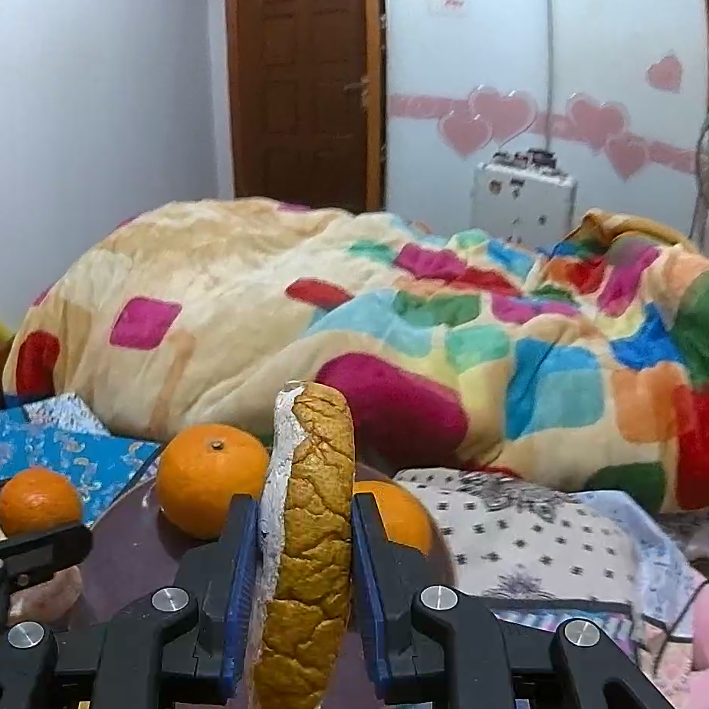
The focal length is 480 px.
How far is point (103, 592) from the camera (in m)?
0.215
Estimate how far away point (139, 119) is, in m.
1.786
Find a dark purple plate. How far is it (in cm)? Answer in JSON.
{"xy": [138, 549], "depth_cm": 24.8}
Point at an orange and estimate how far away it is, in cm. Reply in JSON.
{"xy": [214, 462], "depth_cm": 23.9}
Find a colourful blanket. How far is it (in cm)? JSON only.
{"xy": [627, 362], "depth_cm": 47.3}
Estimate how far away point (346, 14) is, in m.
1.892
